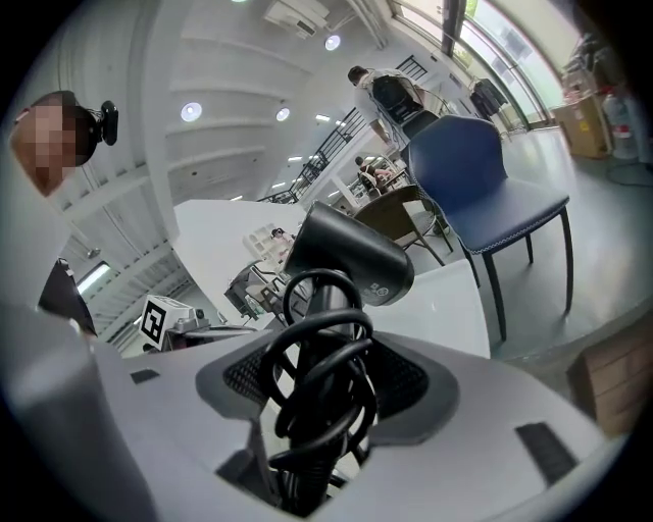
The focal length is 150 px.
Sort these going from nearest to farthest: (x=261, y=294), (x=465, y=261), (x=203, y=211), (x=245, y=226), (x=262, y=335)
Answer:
1. (x=262, y=335)
2. (x=465, y=261)
3. (x=261, y=294)
4. (x=203, y=211)
5. (x=245, y=226)

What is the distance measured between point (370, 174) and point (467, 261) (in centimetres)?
360.4

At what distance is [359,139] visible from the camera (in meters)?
4.460

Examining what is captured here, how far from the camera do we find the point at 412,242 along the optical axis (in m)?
0.807

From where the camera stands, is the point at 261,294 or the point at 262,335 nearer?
the point at 262,335

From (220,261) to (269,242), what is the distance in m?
1.384

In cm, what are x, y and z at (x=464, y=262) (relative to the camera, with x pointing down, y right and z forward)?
(1.0, 29.3, 26.5)

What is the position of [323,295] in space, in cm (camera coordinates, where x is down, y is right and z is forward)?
(2.8, -0.3, 11.5)

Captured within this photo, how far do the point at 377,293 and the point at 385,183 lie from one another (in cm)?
380.7

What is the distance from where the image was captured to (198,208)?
2859 mm

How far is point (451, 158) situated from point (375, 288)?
28.80 inches

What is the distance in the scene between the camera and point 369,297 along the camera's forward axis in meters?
0.149

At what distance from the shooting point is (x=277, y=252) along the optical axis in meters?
3.848

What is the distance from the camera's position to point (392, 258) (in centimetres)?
14.0

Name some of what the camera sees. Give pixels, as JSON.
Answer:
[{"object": "coiled cord", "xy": [321, 378]}]

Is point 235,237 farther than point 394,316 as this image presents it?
Yes

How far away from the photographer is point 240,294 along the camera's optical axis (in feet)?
7.593

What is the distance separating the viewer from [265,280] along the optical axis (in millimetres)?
2438
